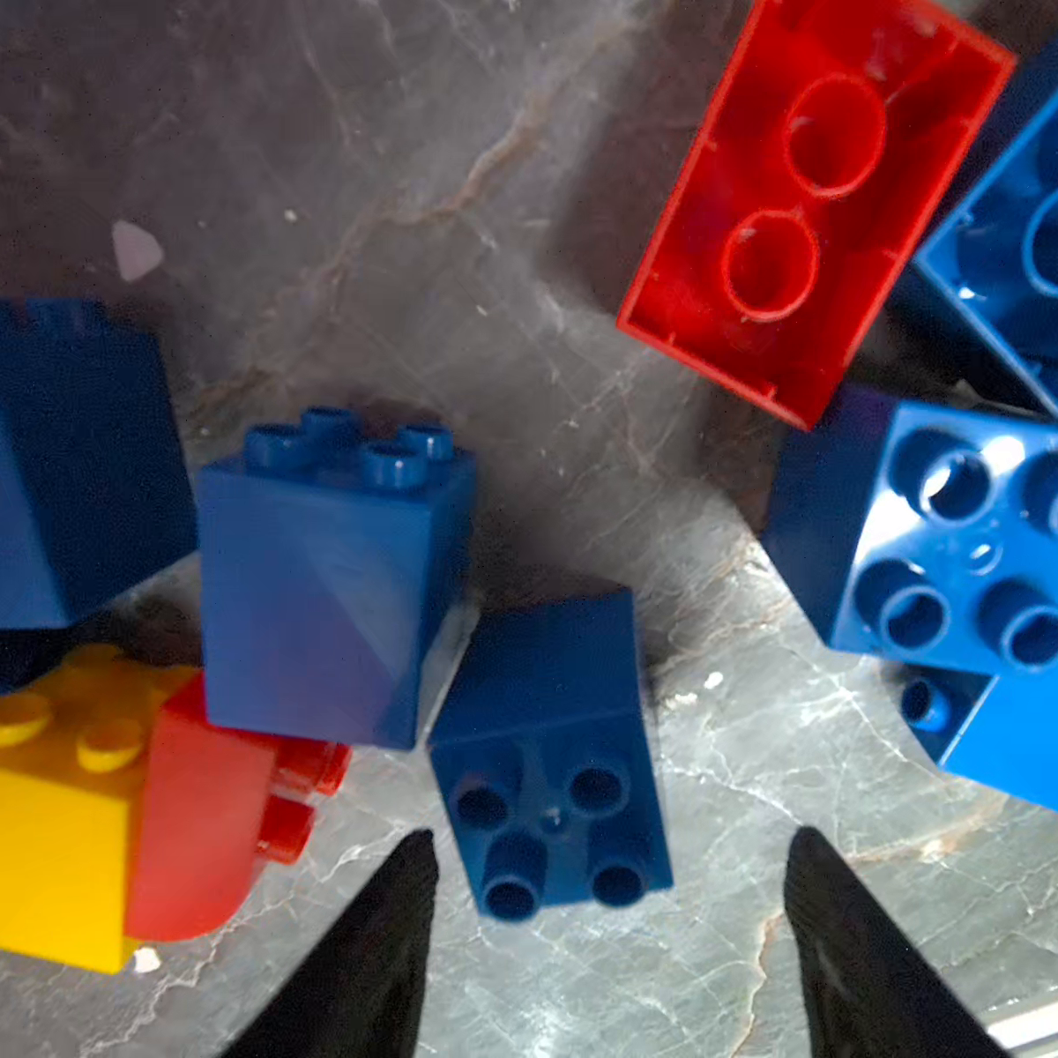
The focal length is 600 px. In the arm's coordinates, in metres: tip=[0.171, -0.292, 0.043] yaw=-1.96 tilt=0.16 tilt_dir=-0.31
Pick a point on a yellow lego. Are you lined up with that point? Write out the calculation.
Yellow lego: at (32, 780)
Going straight down, the gripper lands at: (606, 869)
Offset right in the image: about -0.094 m
Offset up in the image: about 0.010 m
Image right, in the arm's axes = (cos(yaw), sin(yaw)) = (cos(-1.96), sin(-1.96)) = (-0.379, -0.925)
Image up, in the arm's axes = (-sin(yaw), cos(yaw)) = (0.925, -0.379)
Move = offset right * image right + offset up * image up = -0.094 * (-0.379, -0.925) + 0.010 * (0.925, -0.379) = (0.045, 0.083) m
Target = tip + move = (0.171, -0.292) + (0.045, 0.083) = (0.216, -0.209) m
Length of the move = sqrt(0.045^2 + 0.083^2) = 0.094 m
Lined up (within 0.02 m)? 0.094 >= 0.02, so no
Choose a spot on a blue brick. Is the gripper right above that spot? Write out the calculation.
Blue brick: at (538, 740)
Going straight down, the gripper lands at: (606, 869)
Offset right in the image: about -0.009 m
Offset up in the image: about 0.025 m
Image right, in the arm's axes = (cos(yaw), sin(yaw)) = (cos(-1.96), sin(-1.96)) = (-0.379, -0.925)
Image up, in the arm's axes = (-sin(yaw), cos(yaw)) = (0.925, -0.379)
Move = offset right * image right + offset up * image up = -0.009 * (-0.379, -0.925) + 0.025 * (0.925, -0.379) = (0.027, -0.001) m
Target = tip + move = (0.171, -0.292) + (0.027, -0.001) = (0.198, -0.293) m
Length of the move = sqrt(0.027^2 + (-0.001)^2) = 0.027 m
Lined up (within 0.02 m)? 0.027 >= 0.02, so no
